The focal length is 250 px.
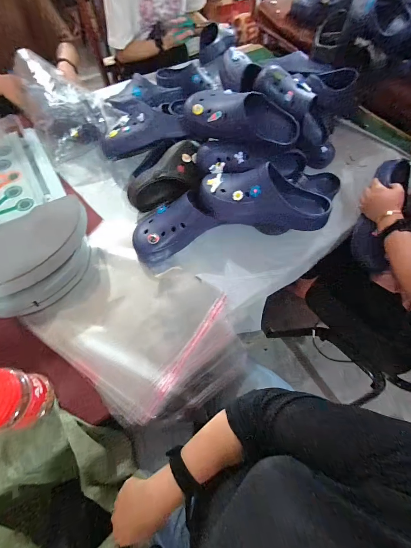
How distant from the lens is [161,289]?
59.4 centimetres

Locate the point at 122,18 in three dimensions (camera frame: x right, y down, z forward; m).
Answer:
(-0.302, -0.933, 0.920)

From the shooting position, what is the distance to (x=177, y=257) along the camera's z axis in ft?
2.021

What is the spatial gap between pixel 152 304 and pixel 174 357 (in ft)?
0.431

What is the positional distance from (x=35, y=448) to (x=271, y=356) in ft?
3.059

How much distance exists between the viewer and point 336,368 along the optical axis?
1.109m

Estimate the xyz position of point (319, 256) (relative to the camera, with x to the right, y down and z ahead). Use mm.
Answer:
(307, -47, 676)

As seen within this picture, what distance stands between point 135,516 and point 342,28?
1.326m

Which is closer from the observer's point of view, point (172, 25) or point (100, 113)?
point (100, 113)

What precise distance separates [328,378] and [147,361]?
3.143 feet

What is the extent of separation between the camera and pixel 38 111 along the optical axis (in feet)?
2.314

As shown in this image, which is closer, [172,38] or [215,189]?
[215,189]

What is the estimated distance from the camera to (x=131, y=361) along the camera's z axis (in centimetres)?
52.3

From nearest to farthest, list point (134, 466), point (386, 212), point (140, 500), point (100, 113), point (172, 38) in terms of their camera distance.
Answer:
point (140, 500) < point (134, 466) < point (386, 212) < point (100, 113) < point (172, 38)

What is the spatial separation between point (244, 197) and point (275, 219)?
0.086 metres

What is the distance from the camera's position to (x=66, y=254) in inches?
21.08

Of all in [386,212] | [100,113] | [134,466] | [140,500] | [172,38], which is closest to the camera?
[140,500]

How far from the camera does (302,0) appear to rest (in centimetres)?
91.8

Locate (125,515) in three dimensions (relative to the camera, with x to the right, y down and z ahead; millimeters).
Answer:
(-116, 347, 362)

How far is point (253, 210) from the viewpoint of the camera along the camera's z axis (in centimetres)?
57.7

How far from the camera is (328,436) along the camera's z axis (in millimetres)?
295

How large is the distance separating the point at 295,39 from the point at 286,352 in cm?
127.9

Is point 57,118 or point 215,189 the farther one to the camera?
point 57,118
